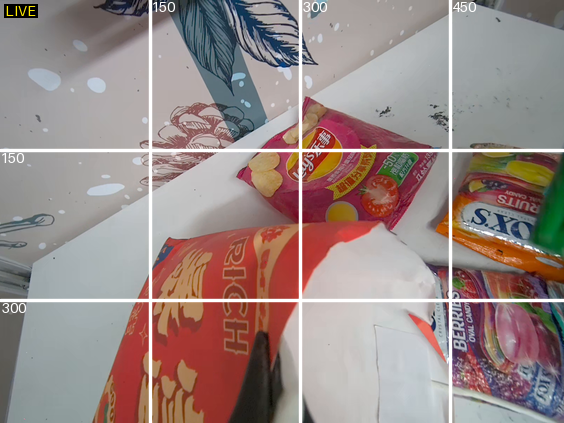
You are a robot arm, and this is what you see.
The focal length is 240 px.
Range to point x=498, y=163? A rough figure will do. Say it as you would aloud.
Thirty-three centimetres.
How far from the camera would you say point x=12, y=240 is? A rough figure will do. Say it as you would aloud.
Forty-five centimetres.
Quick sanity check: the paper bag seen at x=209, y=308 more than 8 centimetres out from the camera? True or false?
True.
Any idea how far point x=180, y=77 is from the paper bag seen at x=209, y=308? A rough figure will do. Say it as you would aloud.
Forty-one centimetres.
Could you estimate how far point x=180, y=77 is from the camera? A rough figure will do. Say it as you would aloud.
Forty centimetres.
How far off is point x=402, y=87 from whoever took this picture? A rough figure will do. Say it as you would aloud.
Forty-eight centimetres.
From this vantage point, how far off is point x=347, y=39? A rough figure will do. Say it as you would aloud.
Fifty centimetres.
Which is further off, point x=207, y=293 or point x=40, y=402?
Point x=40, y=402.
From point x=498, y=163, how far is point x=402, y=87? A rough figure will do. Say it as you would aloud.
Twenty-three centimetres.
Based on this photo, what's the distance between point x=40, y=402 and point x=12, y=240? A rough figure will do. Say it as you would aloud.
Thirty centimetres.
